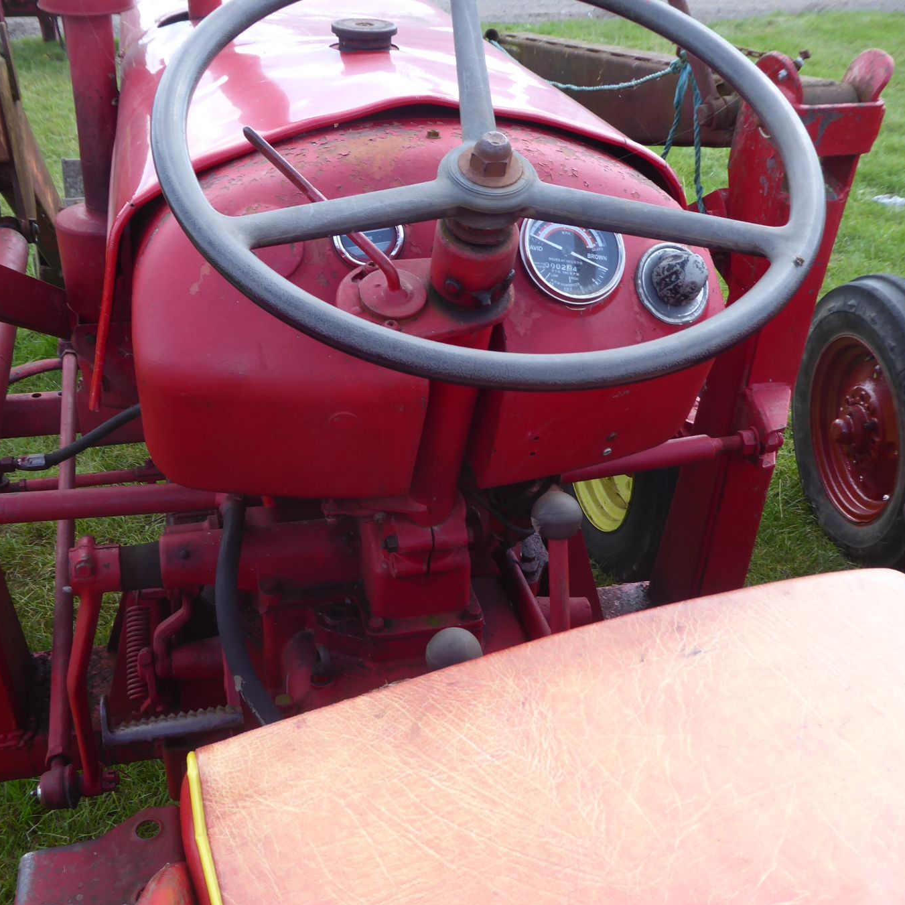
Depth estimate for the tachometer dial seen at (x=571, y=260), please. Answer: 110.1 centimeters.
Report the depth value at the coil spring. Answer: 150.5 centimeters.
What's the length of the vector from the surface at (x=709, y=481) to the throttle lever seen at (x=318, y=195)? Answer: 68.2 centimeters.
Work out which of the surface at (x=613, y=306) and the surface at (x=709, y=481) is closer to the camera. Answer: The surface at (x=613, y=306).
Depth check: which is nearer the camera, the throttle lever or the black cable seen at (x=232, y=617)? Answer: The throttle lever.
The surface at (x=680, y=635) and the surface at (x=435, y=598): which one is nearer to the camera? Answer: The surface at (x=680, y=635).
